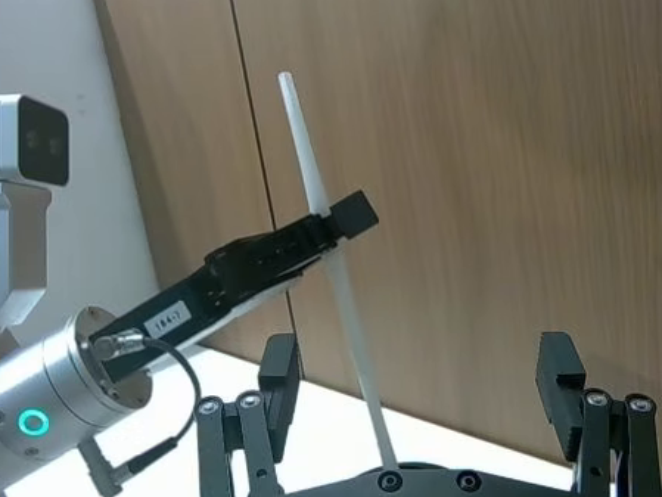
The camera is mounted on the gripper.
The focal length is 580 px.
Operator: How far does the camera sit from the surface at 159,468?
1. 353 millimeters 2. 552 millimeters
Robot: 2. 552 millimeters
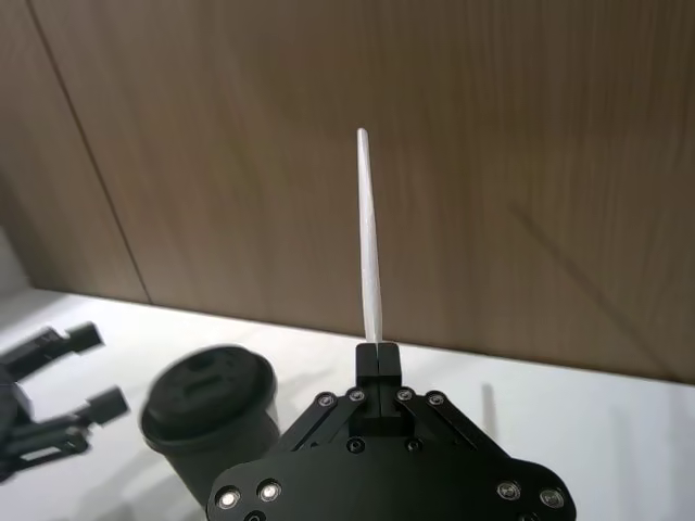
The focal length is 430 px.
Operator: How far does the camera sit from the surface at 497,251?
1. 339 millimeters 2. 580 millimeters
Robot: 1. 339 millimeters
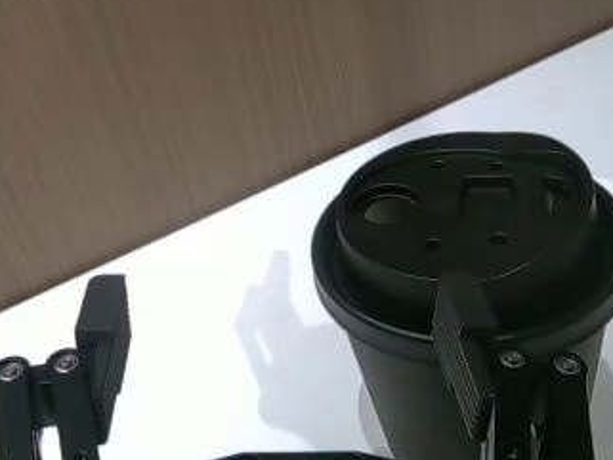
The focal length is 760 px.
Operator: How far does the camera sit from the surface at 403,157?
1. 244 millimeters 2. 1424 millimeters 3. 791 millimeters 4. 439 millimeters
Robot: 1. 244 millimeters
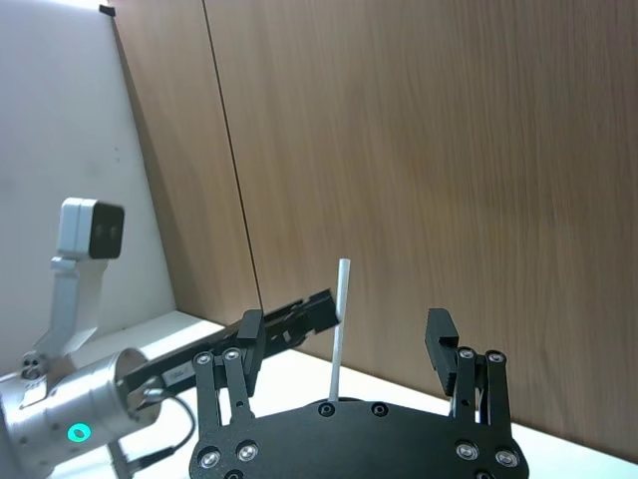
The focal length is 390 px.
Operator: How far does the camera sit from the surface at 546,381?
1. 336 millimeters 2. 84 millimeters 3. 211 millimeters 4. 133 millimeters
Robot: 1. 336 millimeters
